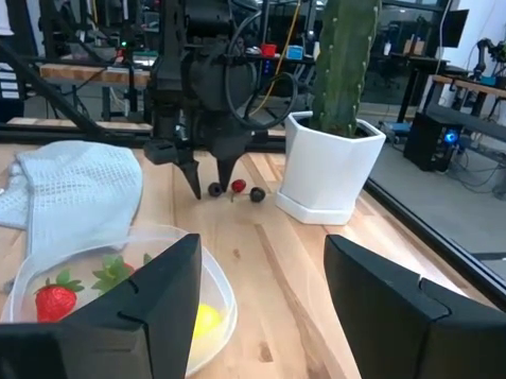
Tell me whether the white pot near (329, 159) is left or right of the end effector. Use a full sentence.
Relative to my fingers, the white pot near (329, 159) is on my right.
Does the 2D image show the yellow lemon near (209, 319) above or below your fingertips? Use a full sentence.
In the 2D image, the yellow lemon near (209, 319) is below the fingertips.
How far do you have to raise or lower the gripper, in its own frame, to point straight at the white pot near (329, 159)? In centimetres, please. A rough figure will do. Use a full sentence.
The gripper's vertical error to the white pot near (329, 159), expressed in its own frame, is 7 centimetres down.
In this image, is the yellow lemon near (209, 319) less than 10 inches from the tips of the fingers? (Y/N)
Y
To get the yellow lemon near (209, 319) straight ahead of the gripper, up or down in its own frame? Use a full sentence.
In the end effector's frame, pointing straight at the yellow lemon near (209, 319) requires the gripper to move down.
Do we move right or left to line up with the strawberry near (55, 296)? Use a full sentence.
Relative to the end effector, the strawberry near (55, 296) falls on the left.
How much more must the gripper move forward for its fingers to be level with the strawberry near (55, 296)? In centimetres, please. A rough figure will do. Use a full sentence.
Depth-wise, along the approach, the strawberry near (55, 296) lies in front of the fingers by 14 centimetres.
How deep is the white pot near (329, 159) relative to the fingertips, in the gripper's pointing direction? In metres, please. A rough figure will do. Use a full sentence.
In the pointing direction, the distance still to close between the jaws and the white pot near (329, 159) is 0.33 metres.
